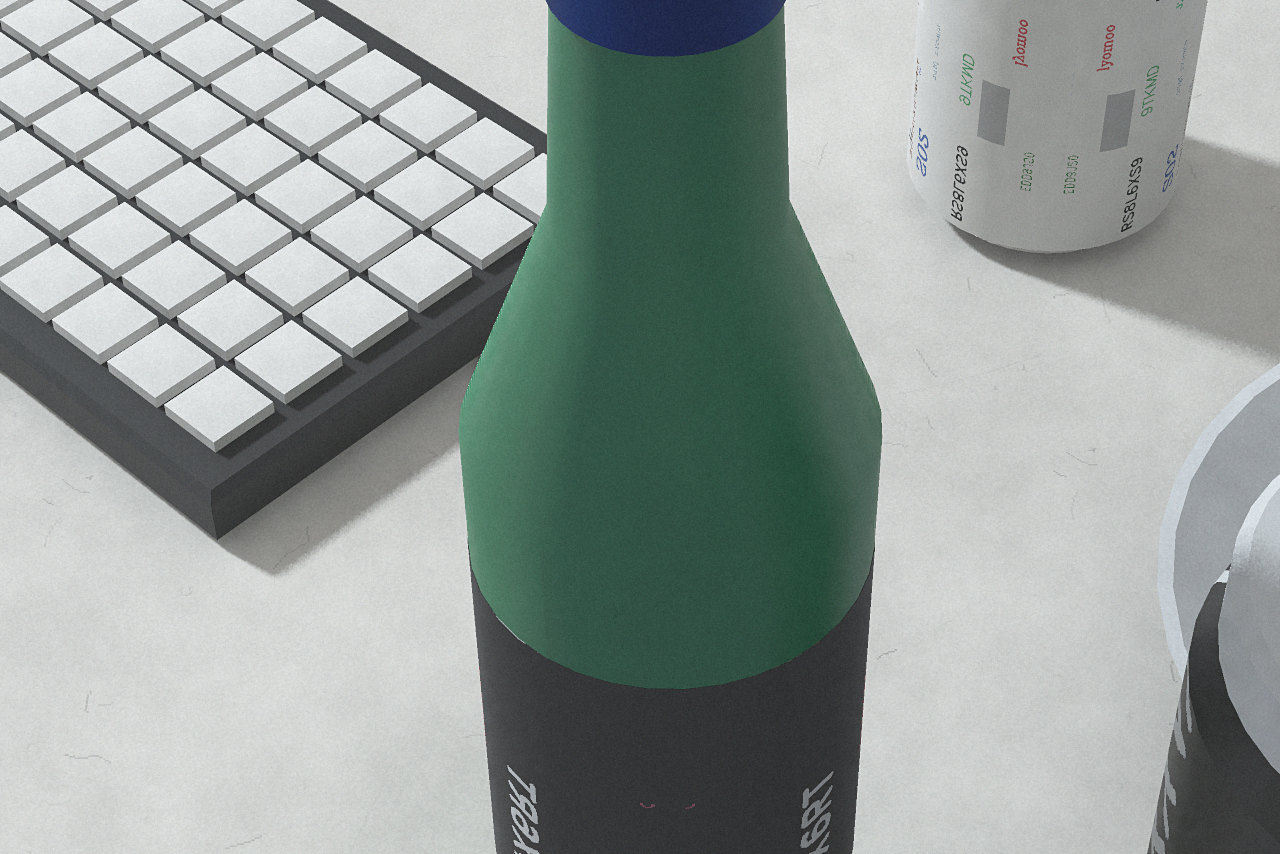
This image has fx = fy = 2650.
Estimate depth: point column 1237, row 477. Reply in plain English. 52.8 cm or so.
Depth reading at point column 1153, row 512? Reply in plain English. Looks like 54.9 cm.
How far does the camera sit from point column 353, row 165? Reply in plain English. Close to 60.4 cm.
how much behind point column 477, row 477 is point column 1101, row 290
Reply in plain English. 23.0 cm behind.
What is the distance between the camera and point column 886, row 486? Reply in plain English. Roughly 55.5 cm from the viewpoint.
